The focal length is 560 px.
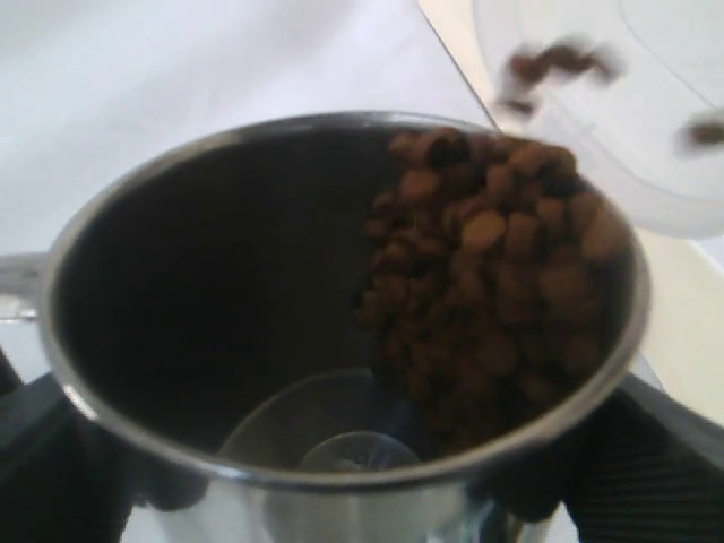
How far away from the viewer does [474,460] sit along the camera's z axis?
2.70 inches

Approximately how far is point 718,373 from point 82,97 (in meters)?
0.497

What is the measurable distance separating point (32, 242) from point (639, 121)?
39.2 cm

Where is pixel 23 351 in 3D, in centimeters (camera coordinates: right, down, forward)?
(-21.4, 6.7, 35.8)

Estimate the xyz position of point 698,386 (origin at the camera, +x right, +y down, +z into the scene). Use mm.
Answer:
(253, 105, 420)

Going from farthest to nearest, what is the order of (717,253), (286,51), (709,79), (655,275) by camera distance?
1. (286,51)
2. (655,275)
3. (717,253)
4. (709,79)

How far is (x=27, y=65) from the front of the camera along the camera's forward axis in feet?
1.363

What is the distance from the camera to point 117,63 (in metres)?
0.420

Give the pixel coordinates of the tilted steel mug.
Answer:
(203, 295)

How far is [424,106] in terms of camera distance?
44.5 cm

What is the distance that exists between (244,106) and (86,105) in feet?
0.379

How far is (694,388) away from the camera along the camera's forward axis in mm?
426

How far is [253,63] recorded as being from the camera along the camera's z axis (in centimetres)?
42.4

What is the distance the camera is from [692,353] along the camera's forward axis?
0.404 meters

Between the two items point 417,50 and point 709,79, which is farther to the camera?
point 417,50

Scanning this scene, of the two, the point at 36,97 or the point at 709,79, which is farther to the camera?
the point at 36,97

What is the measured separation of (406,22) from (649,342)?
321 mm

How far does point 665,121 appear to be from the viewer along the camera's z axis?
304 millimetres
